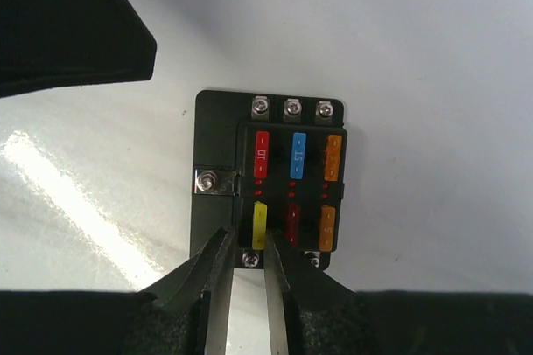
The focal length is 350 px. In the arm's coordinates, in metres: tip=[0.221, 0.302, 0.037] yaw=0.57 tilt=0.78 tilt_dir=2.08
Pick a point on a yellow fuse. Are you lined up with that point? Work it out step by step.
Yellow fuse: at (259, 212)
Going straight down, the gripper lands at: (242, 234)
Error right in the picture ≈ 0.006 m
Error up in the picture ≈ 0.010 m
Picture right, in the arm's axes = (cos(yaw), sin(yaw)) = (cos(0.57), sin(0.57)) = (0.842, 0.540)
Picture up, in the arm's axes = (-sin(yaw), cos(yaw)) = (-0.540, 0.842)
Move = error right × picture right + error up × picture up = 0.006 × (0.842, 0.540) + 0.010 × (-0.540, 0.842) = (0.000, 0.012) m
New position = tip + move = (0.221, 0.302) + (0.000, 0.012) = (0.221, 0.314) m
Distance to move = √(0.000² + 0.012²) = 0.012 m
Lined up (within 0.02 m)? 0.012 < 0.02, so yes
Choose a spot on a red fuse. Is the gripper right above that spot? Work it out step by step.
Red fuse: at (262, 143)
Going straight down, the gripper lands at: (242, 234)
Error right in the picture ≈ 0.007 m
Error up in the picture ≈ 0.039 m
Picture right, in the arm's axes = (cos(yaw), sin(yaw)) = (cos(0.57), sin(0.57)) = (0.842, 0.540)
Picture up, in the arm's axes = (-sin(yaw), cos(yaw)) = (-0.540, 0.842)
Move = error right × picture right + error up × picture up = 0.007 × (0.842, 0.540) + 0.039 × (-0.540, 0.842) = (-0.015, 0.037) m
New position = tip + move = (0.221, 0.302) + (-0.015, 0.037) = (0.206, 0.339) m
Distance to move = √((-0.015)² + 0.037²) = 0.040 m
Lined up (within 0.02 m)? 0.040 ≥ 0.02, so no
